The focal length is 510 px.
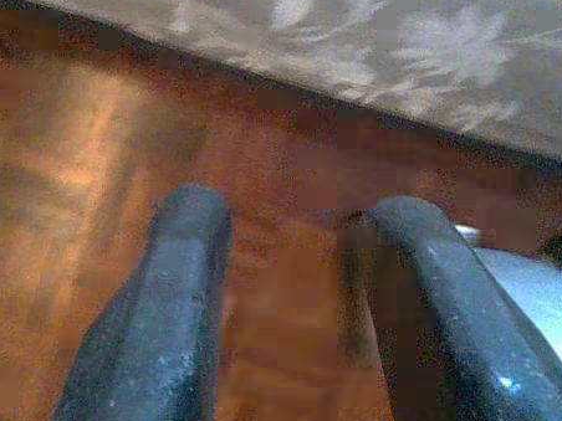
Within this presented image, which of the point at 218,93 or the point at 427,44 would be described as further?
the point at 218,93

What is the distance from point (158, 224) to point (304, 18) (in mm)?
321

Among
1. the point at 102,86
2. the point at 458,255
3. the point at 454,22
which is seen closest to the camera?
the point at 458,255

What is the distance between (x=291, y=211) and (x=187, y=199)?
564mm

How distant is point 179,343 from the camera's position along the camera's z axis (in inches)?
2.29

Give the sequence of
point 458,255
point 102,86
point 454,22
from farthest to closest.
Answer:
point 102,86 > point 454,22 > point 458,255

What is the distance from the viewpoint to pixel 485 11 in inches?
12.34

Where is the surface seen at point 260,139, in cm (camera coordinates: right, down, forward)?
(-2.8, -9.0, 63.2)

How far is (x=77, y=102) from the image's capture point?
618 mm

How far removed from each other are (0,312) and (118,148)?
26.4 cm

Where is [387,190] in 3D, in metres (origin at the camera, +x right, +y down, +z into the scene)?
(0.138, -0.026, 0.663)

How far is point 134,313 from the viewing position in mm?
61

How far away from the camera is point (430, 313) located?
0.07 metres

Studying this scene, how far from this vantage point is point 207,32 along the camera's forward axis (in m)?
0.42

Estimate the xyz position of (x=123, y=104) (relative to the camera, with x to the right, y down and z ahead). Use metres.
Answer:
(-0.202, -0.135, 0.626)

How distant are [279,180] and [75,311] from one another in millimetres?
317

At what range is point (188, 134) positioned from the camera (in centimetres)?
62.6

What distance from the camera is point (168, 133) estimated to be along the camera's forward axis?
626 mm

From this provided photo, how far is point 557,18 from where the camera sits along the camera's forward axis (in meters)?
0.30

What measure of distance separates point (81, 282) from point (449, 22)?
53.5 cm

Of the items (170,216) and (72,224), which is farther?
(72,224)

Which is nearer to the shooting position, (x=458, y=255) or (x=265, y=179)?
(x=458, y=255)

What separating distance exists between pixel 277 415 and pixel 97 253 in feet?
1.06
